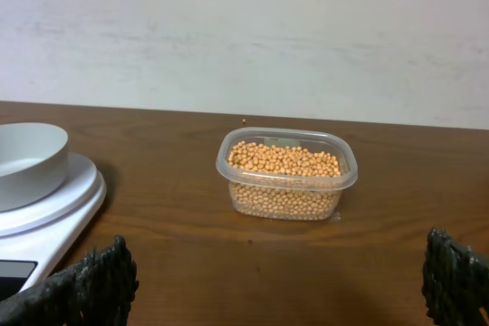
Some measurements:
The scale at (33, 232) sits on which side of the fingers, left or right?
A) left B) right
A) left

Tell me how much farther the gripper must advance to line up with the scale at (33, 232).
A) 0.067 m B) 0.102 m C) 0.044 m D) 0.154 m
D) 0.154 m

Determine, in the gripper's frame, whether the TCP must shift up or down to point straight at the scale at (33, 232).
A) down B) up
A) down

